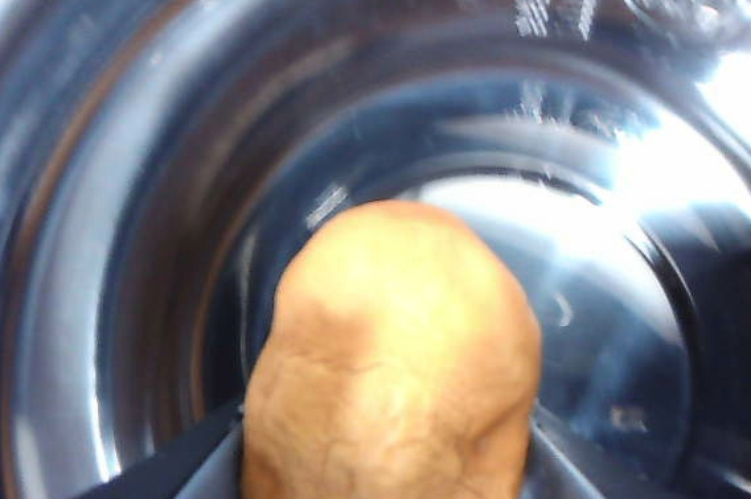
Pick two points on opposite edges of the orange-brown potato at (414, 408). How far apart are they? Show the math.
Actual span ≈ 4.7 cm
Edges: (245, 401), (532, 413)
Span in pixels = sqrt((532 - 245)^2 + (413 - 401)^2) = 287 px
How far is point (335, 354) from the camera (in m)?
0.09
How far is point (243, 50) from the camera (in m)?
0.14
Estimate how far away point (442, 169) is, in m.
0.17
